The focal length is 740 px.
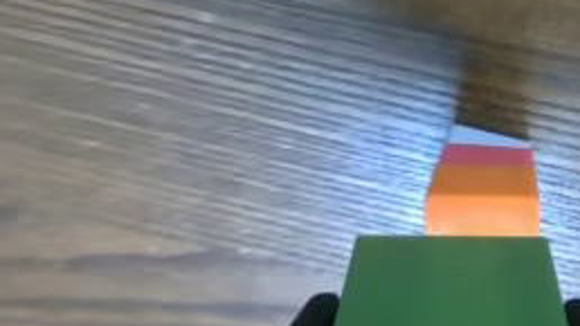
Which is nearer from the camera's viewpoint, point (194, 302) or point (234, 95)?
point (234, 95)

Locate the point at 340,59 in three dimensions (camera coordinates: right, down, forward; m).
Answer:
(0.017, -0.034, 0.241)

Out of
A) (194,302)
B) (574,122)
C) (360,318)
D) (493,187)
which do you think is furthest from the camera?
(194,302)

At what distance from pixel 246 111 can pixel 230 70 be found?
0.014 m

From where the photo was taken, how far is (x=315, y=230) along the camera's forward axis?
25.9cm

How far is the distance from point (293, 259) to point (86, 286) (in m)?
0.078

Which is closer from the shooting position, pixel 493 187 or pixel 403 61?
pixel 493 187

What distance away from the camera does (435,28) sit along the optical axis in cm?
22.9

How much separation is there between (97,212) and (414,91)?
12.1cm

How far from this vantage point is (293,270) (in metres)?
0.265

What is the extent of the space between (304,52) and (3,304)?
149mm

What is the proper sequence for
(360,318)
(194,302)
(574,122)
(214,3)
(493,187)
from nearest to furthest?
(360,318)
(493,187)
(574,122)
(214,3)
(194,302)

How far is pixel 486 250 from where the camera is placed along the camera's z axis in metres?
0.088

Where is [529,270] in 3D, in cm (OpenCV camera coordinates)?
(2.8, 1.3, 8.3)

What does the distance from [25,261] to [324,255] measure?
0.110m

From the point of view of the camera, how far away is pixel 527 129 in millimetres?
229

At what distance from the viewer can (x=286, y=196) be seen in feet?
0.848

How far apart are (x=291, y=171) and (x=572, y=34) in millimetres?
104

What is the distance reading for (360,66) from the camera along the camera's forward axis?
239 mm

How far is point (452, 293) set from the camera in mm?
81

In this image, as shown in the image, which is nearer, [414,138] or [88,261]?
[414,138]

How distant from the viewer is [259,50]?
0.811ft

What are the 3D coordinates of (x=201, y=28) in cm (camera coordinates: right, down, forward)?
(-2.8, -4.5, 25.1)
